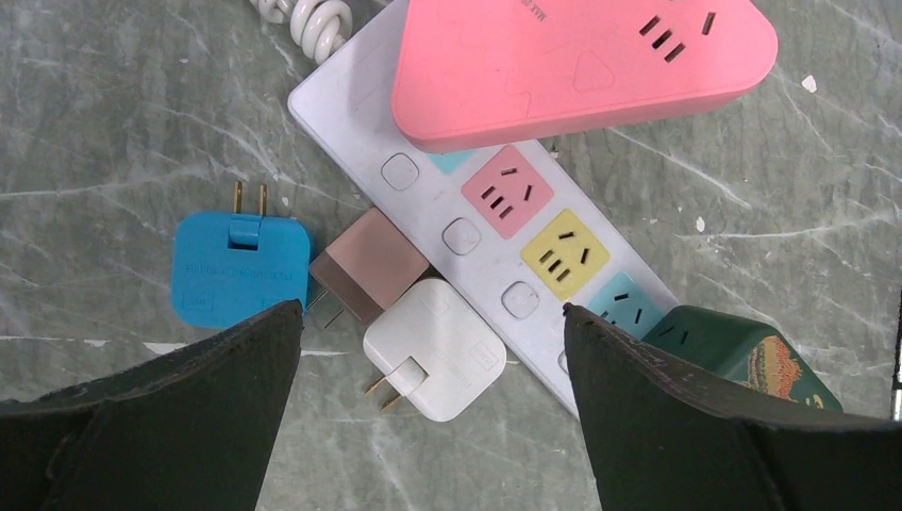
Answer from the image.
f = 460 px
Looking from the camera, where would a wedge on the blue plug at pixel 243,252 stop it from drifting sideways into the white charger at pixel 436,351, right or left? Right
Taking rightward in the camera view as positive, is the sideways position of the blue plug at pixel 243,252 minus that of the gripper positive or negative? Negative
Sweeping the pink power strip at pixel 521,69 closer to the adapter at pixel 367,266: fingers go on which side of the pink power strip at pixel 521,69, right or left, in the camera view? Right
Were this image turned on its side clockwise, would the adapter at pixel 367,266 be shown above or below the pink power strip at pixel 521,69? Above
